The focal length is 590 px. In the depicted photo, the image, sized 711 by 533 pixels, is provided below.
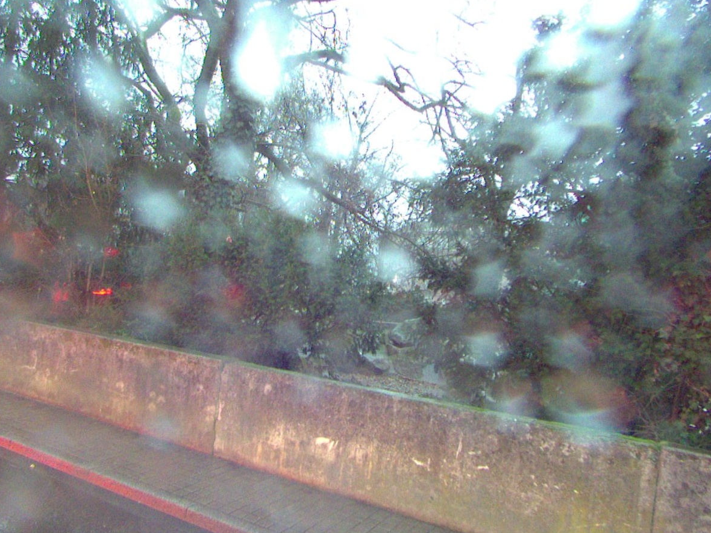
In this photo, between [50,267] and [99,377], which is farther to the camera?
[50,267]

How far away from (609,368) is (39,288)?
743 centimetres

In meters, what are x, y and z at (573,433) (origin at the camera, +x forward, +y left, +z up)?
(5.49, -1.98, -1.47)

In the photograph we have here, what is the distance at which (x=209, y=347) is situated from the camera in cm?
632

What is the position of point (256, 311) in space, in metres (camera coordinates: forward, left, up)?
(6.81, 1.15, -0.50)

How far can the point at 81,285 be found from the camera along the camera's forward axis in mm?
8272

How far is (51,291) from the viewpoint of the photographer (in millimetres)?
7999

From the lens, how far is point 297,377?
6.29 metres

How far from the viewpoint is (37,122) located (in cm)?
821

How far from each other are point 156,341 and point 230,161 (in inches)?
95.8

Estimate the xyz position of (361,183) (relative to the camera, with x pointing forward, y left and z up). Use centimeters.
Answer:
(1137, -11, 149)

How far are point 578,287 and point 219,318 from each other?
356cm

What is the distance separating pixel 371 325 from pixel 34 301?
17.3ft

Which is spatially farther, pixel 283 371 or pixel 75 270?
pixel 75 270

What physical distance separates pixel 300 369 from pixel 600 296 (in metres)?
3.20

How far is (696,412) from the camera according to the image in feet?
16.9

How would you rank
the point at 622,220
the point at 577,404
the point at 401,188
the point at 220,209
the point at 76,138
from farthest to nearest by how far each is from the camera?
the point at 401,188, the point at 76,138, the point at 220,209, the point at 622,220, the point at 577,404

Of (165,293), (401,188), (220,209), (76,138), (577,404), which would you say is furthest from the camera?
(401,188)

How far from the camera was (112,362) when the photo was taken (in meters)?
5.58

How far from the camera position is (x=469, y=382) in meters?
5.75

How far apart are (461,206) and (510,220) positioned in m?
0.89

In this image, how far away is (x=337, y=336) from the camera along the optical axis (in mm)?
6085
